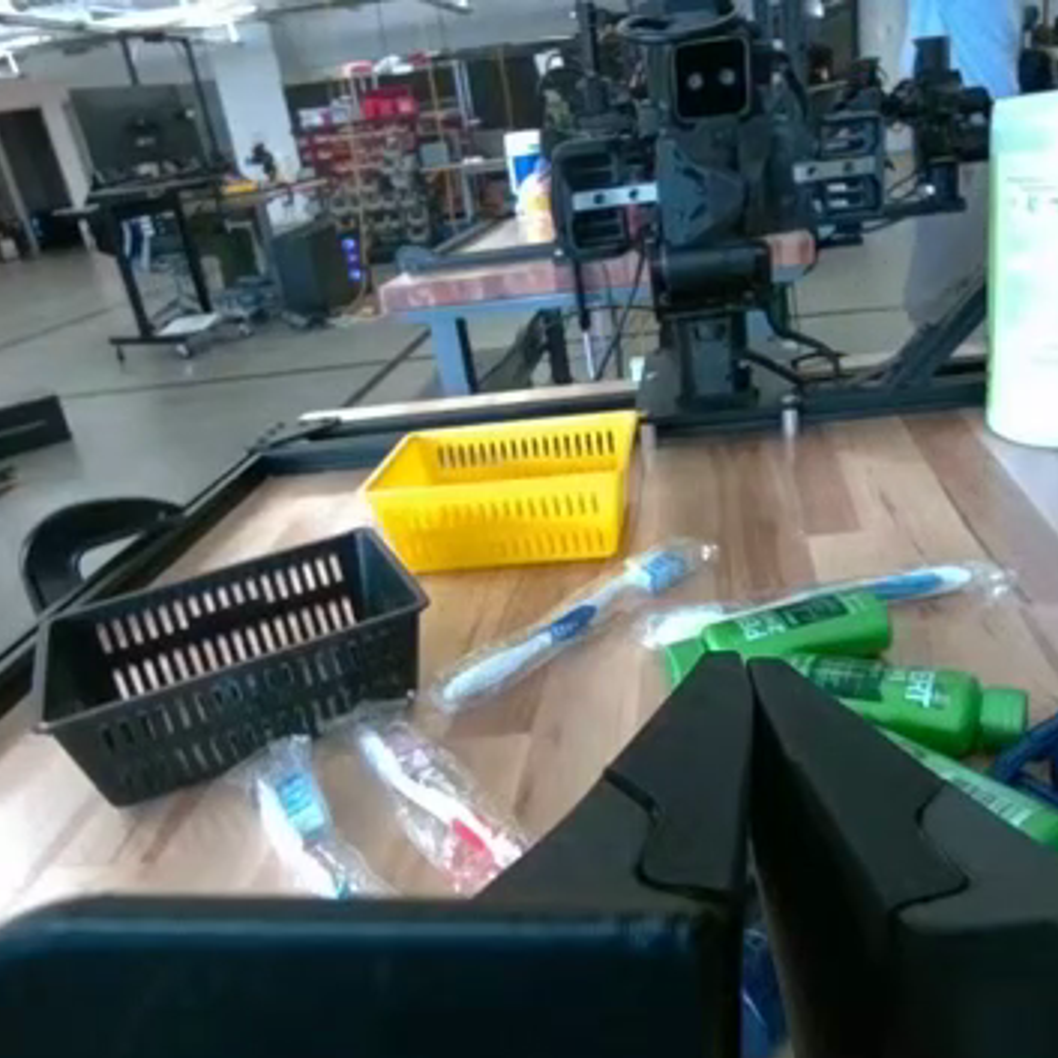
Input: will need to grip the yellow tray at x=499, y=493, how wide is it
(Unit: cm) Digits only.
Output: 14.8
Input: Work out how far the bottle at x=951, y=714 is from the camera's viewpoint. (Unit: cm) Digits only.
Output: 35.4
